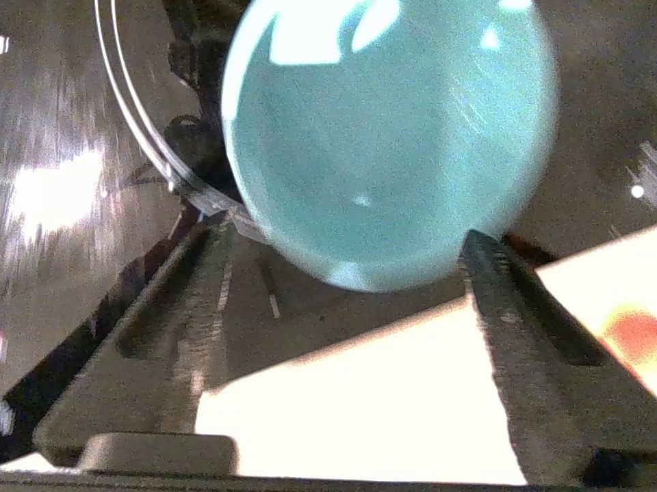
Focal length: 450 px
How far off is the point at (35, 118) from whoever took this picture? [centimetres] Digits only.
18.8
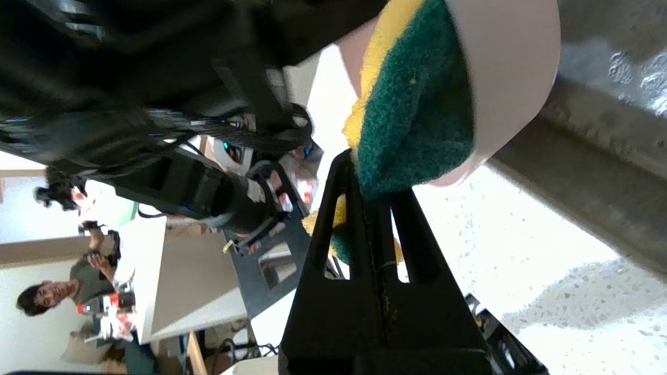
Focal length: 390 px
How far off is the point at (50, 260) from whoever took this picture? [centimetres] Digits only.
332.9
